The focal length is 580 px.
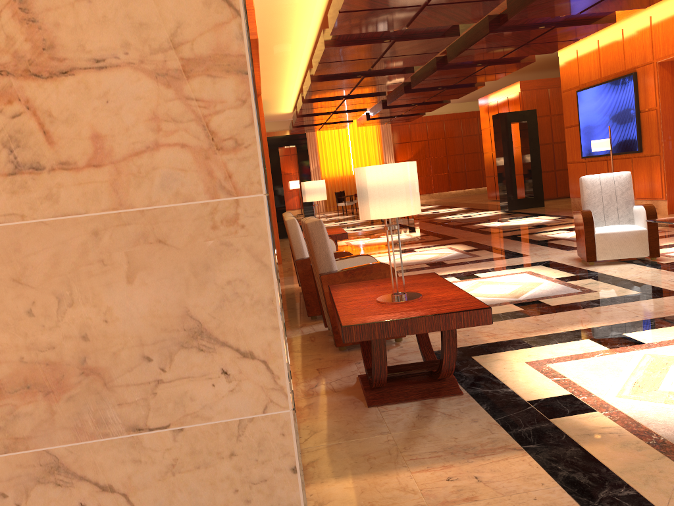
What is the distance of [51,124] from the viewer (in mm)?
1486

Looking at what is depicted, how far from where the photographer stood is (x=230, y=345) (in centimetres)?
158

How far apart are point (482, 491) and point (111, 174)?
172cm

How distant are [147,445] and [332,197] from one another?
24398 mm

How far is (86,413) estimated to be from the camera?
1.54 metres

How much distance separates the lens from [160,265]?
60.6 inches

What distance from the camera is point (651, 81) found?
33.4 ft

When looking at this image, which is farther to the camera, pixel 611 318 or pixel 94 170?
pixel 611 318

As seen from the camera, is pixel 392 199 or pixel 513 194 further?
pixel 513 194

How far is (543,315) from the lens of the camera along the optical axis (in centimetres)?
453

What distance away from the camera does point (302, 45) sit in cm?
1235

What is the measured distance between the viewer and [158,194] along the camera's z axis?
60.2 inches

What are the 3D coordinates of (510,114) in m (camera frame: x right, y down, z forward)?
(4.39, -2.92, 14.77)

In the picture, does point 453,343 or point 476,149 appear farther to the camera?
point 476,149

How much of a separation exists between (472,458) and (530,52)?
34.0 ft

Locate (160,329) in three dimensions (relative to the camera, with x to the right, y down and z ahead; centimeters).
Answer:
(-47, 26, 155)

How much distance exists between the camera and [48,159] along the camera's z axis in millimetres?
1491

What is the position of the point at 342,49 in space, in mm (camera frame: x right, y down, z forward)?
(88, -2841, 9220)

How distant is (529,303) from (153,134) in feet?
13.6

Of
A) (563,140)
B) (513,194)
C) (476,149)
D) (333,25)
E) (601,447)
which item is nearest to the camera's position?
(601,447)

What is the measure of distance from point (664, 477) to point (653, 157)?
9618mm

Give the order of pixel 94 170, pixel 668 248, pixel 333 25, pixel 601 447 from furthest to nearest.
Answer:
pixel 333 25, pixel 668 248, pixel 601 447, pixel 94 170

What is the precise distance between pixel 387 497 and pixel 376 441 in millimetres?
485
